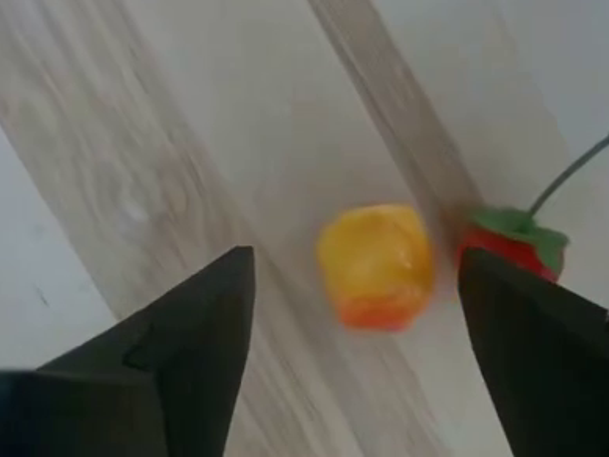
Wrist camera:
[request] What is the lateral distance, with direction, from the gripper tips to the small orange-yellow fruit at (x=374, y=265)? Give it in centimeters.
[reply] 0.2 right
[request] Camera-to-small orange-yellow fruit at (x=374, y=265) range? Give it in centimeters. Leave out the unit.
[reply] 11.4
